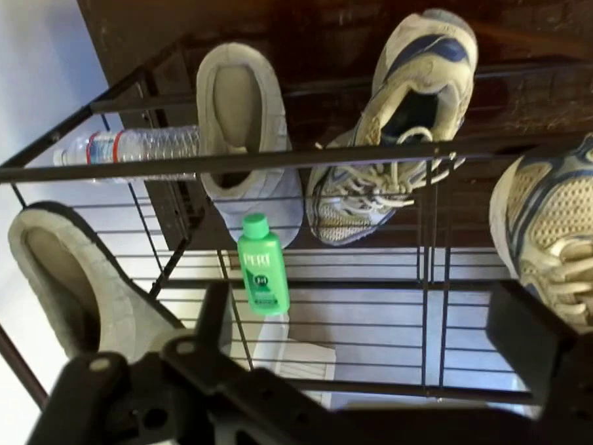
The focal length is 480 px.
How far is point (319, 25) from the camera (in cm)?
60.9
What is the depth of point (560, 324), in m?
0.129
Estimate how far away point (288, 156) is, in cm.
37.8
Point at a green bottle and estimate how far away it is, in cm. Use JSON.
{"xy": [266, 274], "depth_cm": 42.7}
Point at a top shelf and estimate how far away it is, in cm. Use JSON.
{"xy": [348, 154], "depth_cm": 36.7}
